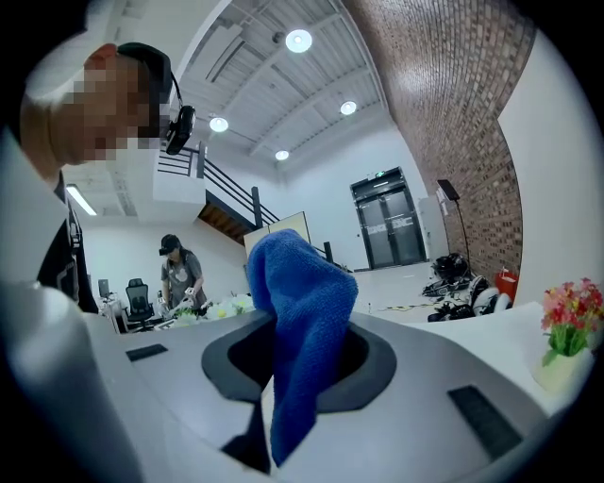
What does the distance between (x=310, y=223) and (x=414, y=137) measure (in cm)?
479.0

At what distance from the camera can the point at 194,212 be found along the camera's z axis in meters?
2.969

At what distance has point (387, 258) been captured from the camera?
4.568 m

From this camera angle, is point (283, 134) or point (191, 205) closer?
point (191, 205)

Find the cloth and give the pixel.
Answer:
[303, 322]

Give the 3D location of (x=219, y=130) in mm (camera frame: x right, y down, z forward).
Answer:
(-2504, -3231, 3361)

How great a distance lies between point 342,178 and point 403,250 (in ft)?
11.436

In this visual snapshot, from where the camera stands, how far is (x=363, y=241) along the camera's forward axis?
4954 mm

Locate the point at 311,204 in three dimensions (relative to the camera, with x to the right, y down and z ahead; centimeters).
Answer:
(43.5, -143.0, 610.6)

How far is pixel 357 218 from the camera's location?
5053 millimetres

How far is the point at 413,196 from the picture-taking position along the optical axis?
151.76 inches

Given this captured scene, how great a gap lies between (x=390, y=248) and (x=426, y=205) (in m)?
1.951

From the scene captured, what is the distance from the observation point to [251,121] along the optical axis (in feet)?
13.837

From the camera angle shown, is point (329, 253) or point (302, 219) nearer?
point (302, 219)

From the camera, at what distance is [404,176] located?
397.8 cm

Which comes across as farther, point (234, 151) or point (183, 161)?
point (234, 151)

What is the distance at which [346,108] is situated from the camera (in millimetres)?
3509

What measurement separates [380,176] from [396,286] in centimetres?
374.8
